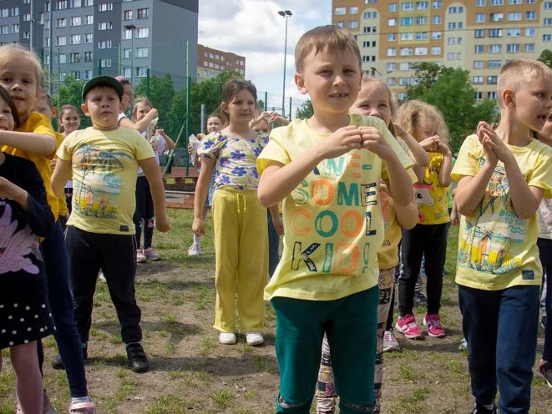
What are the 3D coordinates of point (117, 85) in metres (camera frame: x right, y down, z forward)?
(-1.11, -0.86, 4.28)

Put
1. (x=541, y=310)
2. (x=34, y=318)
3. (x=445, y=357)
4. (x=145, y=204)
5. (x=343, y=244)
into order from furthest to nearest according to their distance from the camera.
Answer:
(x=145, y=204) > (x=541, y=310) > (x=445, y=357) > (x=34, y=318) > (x=343, y=244)

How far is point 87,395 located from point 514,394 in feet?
7.60

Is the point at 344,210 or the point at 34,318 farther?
the point at 34,318

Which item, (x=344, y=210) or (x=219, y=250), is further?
(x=219, y=250)

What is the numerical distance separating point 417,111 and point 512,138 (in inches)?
72.6

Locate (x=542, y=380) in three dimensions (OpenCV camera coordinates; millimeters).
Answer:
(1960, 1277, 4126)

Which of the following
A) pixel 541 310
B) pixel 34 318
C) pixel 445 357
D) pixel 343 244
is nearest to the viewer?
pixel 343 244

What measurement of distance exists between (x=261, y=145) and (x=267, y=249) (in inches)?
36.1

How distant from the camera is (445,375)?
422 cm

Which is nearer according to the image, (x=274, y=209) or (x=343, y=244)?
(x=343, y=244)

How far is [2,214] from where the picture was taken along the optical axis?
9.40 ft

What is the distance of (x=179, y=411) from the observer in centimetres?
361

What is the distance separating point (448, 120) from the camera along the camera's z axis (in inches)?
2472

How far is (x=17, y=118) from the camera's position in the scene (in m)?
3.04

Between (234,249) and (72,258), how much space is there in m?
1.29

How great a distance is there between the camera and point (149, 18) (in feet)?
249

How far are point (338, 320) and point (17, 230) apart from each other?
1604 millimetres

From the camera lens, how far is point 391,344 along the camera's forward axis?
4.75 m

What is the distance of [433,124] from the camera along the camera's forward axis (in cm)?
490

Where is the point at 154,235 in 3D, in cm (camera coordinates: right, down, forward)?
(-217, 52, 1071)

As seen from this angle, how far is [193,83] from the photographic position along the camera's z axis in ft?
83.0

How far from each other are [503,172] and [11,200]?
2.51m
